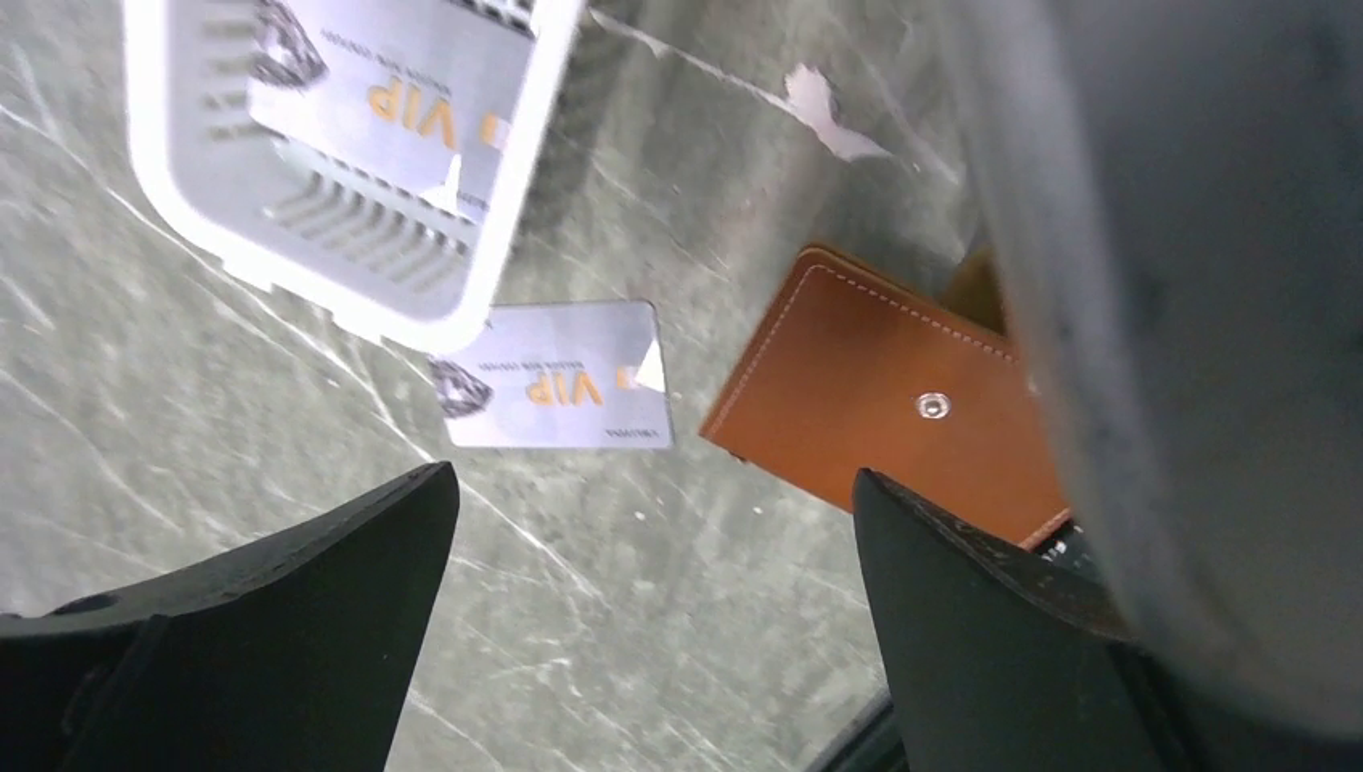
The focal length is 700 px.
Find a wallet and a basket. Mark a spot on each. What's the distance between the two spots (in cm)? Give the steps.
Wallet: at (878, 385), depth ≈ 19.8 cm
Basket: at (314, 232), depth ≈ 20.5 cm
Offset in the image plane ≈ 17.1 cm
Depth offset = 20.5 - 19.8 = 0.7 cm
Total distance = √(offset in the image plane² + depth offset²) = √(17.1² + 0.7²) = 17.1 cm
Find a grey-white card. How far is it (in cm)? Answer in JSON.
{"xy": [552, 385], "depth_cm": 24.0}
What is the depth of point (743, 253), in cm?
20.5
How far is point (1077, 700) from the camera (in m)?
0.062
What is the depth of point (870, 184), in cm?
18.8
